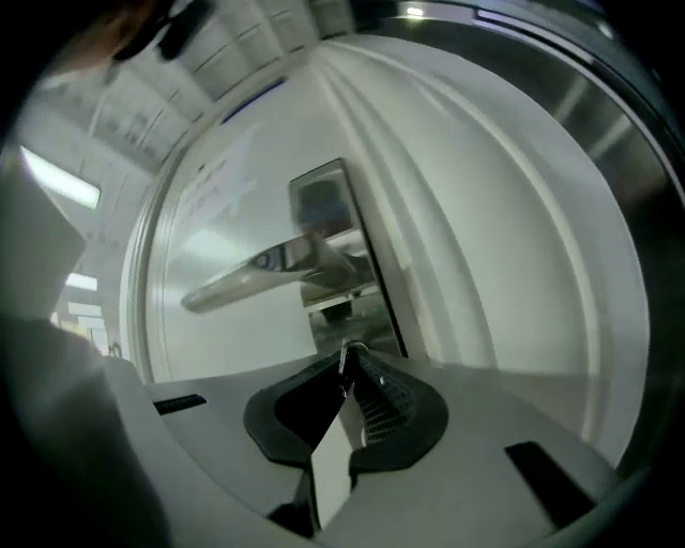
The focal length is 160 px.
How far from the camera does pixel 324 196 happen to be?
15.8 centimetres

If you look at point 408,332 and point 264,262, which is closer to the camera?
point 264,262

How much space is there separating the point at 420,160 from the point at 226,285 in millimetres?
167

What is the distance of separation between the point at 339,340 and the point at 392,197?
117 mm

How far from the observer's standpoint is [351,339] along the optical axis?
0.120 metres

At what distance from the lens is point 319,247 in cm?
8.8

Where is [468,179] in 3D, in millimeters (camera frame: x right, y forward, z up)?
(82, 84, 63)

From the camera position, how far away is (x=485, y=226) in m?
0.078

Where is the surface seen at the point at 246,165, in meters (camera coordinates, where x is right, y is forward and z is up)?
(-0.185, 0.242, 0.202)

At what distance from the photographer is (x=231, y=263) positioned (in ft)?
0.646

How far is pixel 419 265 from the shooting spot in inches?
3.76

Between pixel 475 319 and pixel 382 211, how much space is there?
0.111 metres

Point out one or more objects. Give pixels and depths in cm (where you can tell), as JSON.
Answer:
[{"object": "small metal key", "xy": [346, 356]}, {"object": "lever", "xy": [257, 272], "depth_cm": 8.7}, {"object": "dark keyhole", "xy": [334, 311], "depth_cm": 12.8}]

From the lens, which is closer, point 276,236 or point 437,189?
point 437,189

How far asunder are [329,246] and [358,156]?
5.21 inches

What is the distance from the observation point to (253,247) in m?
0.188

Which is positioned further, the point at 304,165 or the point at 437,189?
the point at 304,165

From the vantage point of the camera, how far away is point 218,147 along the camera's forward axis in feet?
1.091
